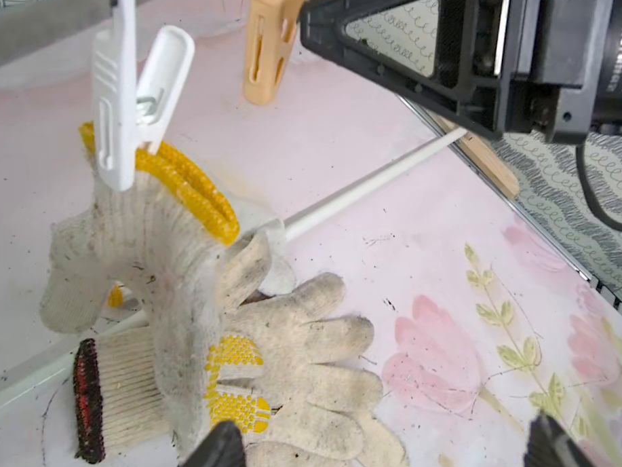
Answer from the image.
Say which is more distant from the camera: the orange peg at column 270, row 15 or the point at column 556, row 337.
The point at column 556, row 337.
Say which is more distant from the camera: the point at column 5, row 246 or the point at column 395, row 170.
The point at column 395, row 170.
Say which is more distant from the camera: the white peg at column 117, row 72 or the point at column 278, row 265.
The point at column 278, row 265.
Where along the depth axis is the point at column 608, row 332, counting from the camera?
515 mm.
